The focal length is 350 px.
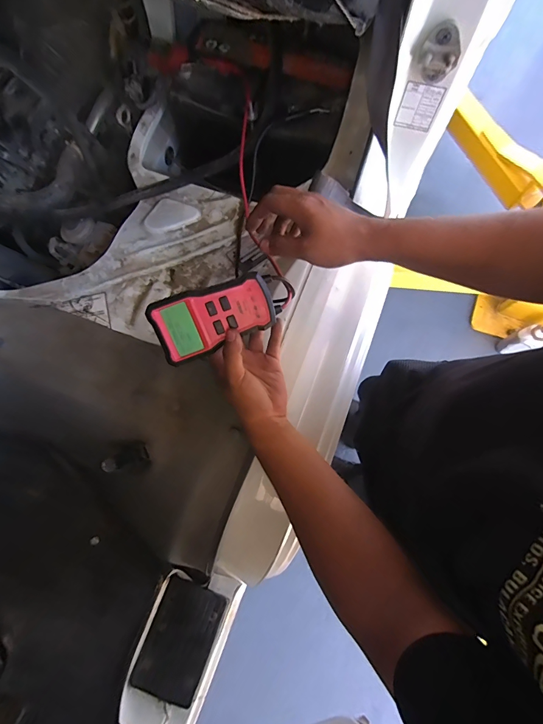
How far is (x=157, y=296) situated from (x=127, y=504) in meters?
0.371

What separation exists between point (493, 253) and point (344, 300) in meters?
0.223

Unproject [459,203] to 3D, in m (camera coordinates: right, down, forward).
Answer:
(0.861, -0.727, 1.606)

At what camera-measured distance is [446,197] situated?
1.601 metres

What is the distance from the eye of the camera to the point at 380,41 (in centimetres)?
41.5

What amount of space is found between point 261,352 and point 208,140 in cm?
50.0

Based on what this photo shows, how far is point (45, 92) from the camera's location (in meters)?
0.656

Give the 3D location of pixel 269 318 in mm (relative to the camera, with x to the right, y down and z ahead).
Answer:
(-3, -54, 436)

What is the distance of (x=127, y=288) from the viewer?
1.825 feet

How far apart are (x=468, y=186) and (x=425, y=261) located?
1.510 m

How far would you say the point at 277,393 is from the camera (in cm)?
45.5

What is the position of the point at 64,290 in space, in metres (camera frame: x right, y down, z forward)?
(-0.325, -0.112, 0.549)

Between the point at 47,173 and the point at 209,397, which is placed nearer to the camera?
the point at 209,397

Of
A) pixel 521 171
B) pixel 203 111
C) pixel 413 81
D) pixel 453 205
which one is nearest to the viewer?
pixel 413 81

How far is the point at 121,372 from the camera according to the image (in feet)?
1.716

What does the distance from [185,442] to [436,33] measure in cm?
58.3

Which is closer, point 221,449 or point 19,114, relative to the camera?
point 221,449

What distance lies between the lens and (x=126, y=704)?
0.597 meters

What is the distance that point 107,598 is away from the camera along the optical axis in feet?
2.056

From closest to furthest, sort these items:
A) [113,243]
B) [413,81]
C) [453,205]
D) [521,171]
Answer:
[413,81], [113,243], [521,171], [453,205]

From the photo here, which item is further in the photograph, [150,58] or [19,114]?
[19,114]

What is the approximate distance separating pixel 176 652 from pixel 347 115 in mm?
984

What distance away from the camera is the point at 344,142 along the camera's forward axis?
574 millimetres
